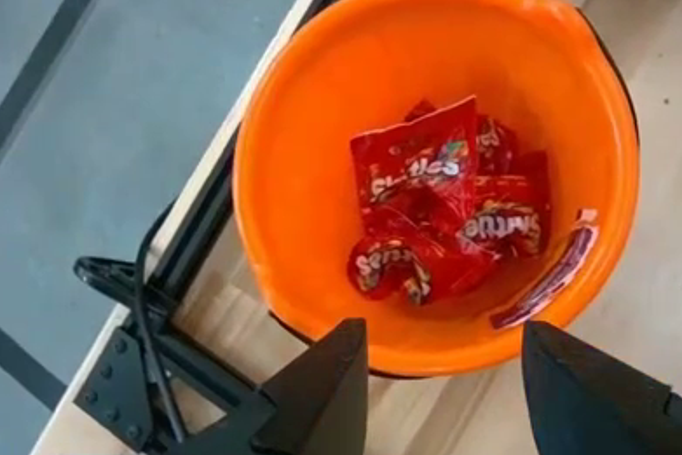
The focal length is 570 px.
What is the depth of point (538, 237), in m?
0.311
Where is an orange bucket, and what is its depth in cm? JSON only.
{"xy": [438, 39], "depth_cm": 26.7}
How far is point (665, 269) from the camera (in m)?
0.335
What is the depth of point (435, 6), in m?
0.247
